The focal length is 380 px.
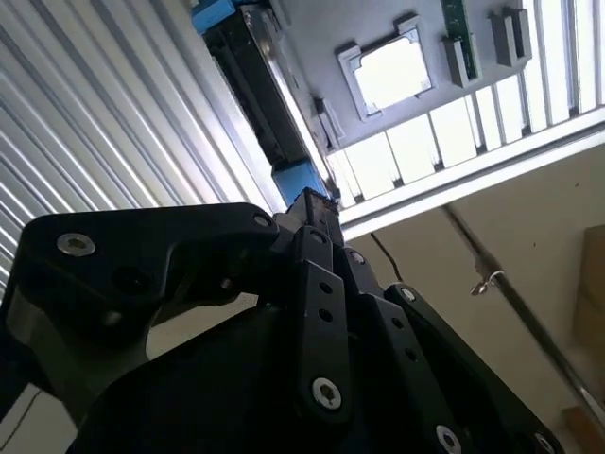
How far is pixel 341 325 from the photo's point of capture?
0.084 meters

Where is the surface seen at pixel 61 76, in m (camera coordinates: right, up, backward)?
(-0.193, 0.121, -0.299)

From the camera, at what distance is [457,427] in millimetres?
70

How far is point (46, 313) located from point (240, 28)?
0.124 m

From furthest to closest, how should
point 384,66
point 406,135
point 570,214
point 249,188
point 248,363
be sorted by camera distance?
point 570,214 > point 249,188 > point 406,135 > point 384,66 > point 248,363

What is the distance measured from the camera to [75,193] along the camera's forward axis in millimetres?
359

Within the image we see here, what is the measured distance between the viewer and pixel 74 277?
2.57 inches

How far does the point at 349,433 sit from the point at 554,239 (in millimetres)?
1374

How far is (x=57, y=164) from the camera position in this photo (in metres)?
0.342

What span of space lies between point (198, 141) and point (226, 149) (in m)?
0.026

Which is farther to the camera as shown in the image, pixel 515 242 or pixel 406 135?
pixel 515 242

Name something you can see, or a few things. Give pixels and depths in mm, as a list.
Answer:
- disk (265, 85): 157 mm

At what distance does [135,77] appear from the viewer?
30.0 cm

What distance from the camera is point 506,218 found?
45.62 inches

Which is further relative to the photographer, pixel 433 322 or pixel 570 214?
pixel 570 214

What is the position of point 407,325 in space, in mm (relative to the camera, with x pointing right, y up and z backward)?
(27, -26, -95)

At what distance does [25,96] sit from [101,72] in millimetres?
72

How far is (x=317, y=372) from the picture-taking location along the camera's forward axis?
68 mm
